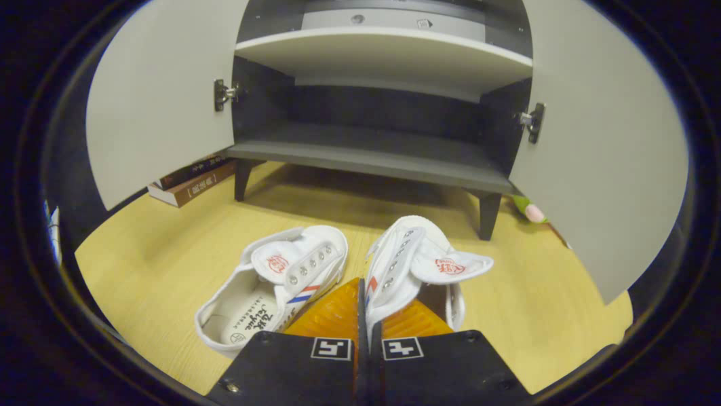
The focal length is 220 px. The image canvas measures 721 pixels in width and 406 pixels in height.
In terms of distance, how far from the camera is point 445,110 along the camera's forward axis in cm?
45.6

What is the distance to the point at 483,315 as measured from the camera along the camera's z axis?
0.665 feet

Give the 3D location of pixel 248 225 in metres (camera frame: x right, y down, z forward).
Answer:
(-0.185, 0.043, 0.325)

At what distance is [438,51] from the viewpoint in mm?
218

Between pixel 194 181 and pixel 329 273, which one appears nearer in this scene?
pixel 329 273

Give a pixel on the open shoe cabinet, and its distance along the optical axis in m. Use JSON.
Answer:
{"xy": [377, 155], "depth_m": 0.312}

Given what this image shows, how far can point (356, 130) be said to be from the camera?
464 millimetres

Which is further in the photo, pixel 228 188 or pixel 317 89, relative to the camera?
pixel 317 89

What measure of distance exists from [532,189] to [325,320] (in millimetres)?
265

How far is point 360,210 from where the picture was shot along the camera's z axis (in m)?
0.393

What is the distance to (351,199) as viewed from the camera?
1.406ft

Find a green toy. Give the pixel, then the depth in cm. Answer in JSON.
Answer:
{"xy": [530, 210], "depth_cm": 33.3}

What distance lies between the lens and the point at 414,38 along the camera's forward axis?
0.191 metres

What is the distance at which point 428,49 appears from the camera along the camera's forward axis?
0.221 meters

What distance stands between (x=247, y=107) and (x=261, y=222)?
0.243 metres

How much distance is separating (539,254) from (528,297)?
12.5 cm

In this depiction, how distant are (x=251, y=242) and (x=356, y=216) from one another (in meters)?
0.183

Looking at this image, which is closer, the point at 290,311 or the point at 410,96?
the point at 290,311

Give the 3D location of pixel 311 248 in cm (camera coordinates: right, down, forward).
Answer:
(-5.2, 5.6, 22.5)
